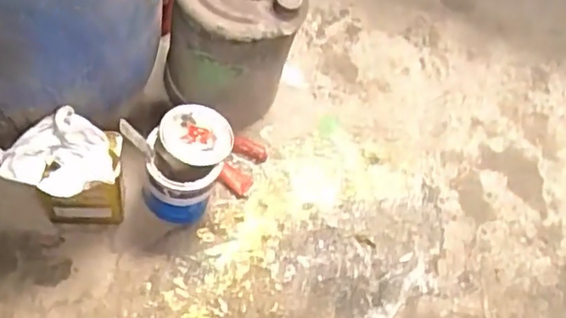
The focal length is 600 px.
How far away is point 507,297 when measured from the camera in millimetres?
1458

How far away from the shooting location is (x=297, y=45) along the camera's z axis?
1.85 metres

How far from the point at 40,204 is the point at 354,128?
83.0 centimetres

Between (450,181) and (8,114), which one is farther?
(450,181)

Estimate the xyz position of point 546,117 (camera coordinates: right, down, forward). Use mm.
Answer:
(730, -115, 1700)

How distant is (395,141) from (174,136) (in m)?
0.64

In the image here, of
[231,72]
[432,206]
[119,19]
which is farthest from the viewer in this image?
[432,206]

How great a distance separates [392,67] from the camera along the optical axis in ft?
5.69

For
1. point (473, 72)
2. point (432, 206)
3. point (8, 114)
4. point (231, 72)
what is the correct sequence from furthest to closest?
1. point (473, 72)
2. point (432, 206)
3. point (231, 72)
4. point (8, 114)

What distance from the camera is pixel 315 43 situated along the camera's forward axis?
182.1cm

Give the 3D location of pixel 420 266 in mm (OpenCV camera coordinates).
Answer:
(331, 260, 1464)

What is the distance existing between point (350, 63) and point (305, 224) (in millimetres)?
486

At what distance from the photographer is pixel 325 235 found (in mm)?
1486

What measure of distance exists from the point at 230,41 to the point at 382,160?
562 mm

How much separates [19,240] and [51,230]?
75 mm

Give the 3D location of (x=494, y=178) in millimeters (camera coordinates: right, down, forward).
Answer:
(551, 51, 1596)

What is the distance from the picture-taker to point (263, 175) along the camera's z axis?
1.56 metres

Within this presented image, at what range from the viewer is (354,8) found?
183.3 centimetres

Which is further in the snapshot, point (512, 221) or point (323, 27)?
point (323, 27)

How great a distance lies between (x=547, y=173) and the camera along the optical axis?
162.5 centimetres

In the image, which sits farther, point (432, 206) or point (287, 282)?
point (432, 206)

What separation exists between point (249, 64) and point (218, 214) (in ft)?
1.23

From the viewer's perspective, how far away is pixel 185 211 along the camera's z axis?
1384 millimetres
